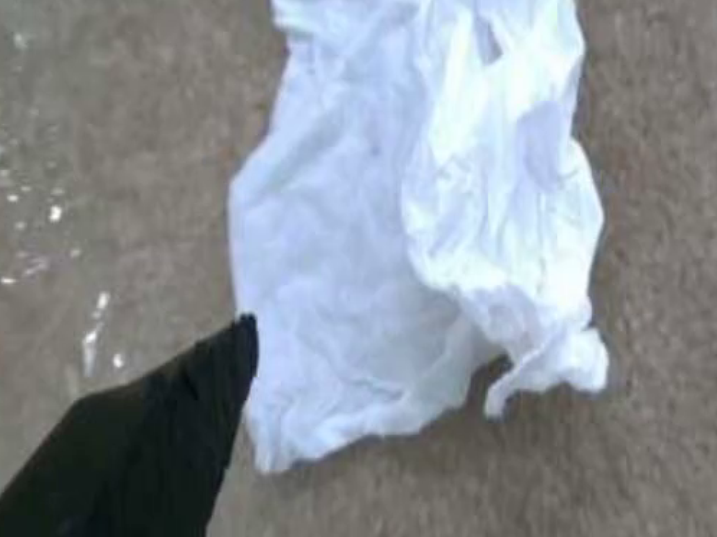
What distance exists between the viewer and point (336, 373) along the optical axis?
17.8 cm

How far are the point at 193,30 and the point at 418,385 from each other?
0.354ft

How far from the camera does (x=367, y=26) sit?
0.608ft

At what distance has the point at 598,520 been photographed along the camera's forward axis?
0.15 m

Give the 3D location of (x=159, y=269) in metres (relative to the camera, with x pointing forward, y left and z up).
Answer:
(0.213, 0.055, -0.001)

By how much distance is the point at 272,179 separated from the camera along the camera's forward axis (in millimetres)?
194

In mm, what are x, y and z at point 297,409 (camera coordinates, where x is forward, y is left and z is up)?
(179, 14, -26)

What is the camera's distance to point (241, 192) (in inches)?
7.81

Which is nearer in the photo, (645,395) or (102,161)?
(645,395)

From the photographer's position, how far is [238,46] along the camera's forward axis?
0.21m

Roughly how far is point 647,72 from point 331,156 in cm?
8.0

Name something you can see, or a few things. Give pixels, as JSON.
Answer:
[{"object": "crumpled white tissue", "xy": [424, 156]}]

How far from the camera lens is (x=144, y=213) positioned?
8.54 inches

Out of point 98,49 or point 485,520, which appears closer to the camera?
point 485,520

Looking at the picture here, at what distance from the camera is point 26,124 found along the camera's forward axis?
9.18 inches

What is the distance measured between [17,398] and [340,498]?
0.337ft

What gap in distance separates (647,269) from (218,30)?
133 millimetres
